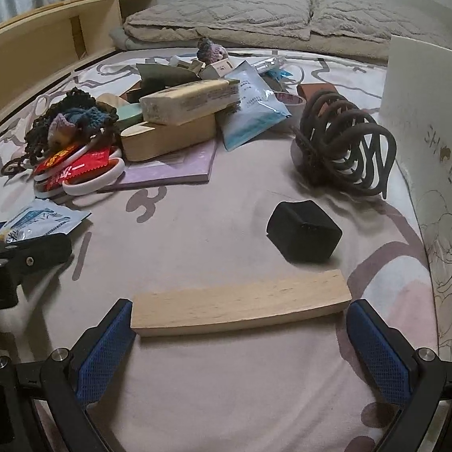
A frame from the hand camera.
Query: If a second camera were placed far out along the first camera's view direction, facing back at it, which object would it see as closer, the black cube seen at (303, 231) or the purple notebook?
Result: The purple notebook.
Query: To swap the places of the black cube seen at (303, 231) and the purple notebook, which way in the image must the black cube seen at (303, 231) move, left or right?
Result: Left.
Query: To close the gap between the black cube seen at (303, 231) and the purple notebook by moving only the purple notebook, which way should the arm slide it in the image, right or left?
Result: Right.
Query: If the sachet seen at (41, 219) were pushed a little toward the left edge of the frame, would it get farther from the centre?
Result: Yes.
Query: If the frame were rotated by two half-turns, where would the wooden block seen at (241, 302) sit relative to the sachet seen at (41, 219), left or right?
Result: Right.
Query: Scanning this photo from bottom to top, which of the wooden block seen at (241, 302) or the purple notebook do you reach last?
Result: The purple notebook.
